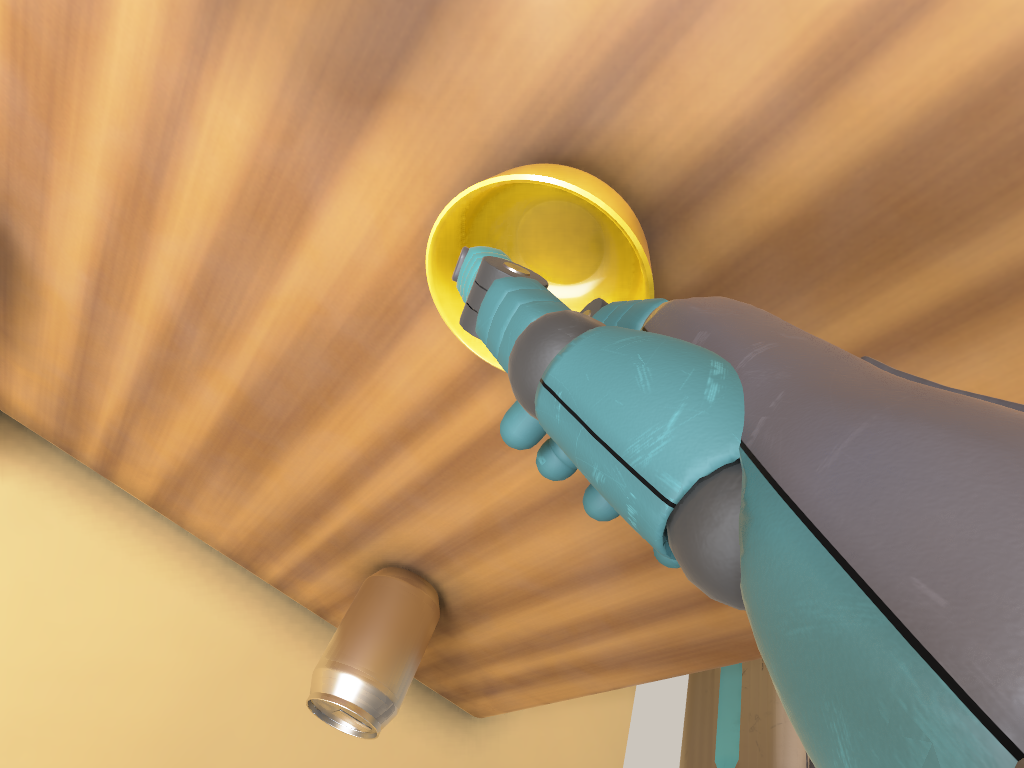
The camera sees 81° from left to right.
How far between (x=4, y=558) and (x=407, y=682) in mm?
308

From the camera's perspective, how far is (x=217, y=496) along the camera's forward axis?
0.444 metres

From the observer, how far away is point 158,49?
0.227m

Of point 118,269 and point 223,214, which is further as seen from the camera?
point 118,269

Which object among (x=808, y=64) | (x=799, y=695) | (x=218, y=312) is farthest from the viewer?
(x=218, y=312)

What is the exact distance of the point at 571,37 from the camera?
0.595ft

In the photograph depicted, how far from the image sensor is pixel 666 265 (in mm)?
218

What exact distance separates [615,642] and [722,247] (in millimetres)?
289

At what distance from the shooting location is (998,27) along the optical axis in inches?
5.92

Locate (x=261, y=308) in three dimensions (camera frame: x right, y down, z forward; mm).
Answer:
(-125, -38, 300)

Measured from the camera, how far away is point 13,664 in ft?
1.342

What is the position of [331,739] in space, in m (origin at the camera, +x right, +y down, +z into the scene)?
(-0.149, 0.293, 0.497)

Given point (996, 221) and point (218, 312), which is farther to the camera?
point (218, 312)

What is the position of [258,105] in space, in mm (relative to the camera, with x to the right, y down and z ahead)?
(-96, -106, 229)

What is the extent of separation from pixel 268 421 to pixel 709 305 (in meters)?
0.309

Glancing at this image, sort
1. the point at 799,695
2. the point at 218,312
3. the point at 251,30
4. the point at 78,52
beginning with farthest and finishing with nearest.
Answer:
the point at 218,312
the point at 78,52
the point at 251,30
the point at 799,695

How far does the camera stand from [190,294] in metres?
0.310

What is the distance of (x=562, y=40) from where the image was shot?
183mm

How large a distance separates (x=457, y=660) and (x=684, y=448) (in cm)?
47.2

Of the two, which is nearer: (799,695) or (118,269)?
(799,695)

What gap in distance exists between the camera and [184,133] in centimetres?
24.8

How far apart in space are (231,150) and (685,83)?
0.179 meters

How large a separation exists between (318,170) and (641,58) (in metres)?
0.130
